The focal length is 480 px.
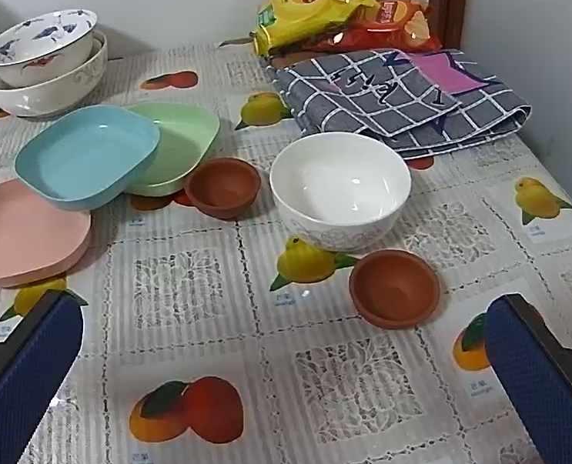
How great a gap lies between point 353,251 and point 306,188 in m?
0.075

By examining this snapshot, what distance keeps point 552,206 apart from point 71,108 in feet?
2.031

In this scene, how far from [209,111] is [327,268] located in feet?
0.905

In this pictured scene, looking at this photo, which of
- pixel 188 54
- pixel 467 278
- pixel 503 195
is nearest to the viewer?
pixel 467 278

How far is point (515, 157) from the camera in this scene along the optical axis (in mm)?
497

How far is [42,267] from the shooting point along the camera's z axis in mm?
378

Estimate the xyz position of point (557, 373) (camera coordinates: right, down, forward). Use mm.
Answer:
(53, 30, 80)

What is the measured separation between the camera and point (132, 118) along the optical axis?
0.476 metres

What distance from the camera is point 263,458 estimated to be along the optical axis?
300mm

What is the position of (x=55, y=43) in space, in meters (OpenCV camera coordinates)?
(-0.362, -0.282, 0.633)

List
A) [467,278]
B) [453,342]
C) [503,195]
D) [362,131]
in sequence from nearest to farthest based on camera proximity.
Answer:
[453,342], [467,278], [503,195], [362,131]

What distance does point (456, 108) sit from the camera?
52.0cm

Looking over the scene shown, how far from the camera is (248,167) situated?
45.9 cm

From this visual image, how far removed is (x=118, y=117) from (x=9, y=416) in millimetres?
455

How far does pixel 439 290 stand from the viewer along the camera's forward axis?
35.6cm

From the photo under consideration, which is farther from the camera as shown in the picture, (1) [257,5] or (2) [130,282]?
(1) [257,5]

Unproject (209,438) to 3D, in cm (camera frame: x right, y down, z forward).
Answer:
(-5.2, 14.7, 30.9)

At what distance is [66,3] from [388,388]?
0.699 meters

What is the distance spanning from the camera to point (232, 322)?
37.3 centimetres

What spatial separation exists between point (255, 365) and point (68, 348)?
0.839 feet

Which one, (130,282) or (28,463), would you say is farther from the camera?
(130,282)

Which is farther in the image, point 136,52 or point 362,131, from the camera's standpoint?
point 136,52

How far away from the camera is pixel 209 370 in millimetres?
345
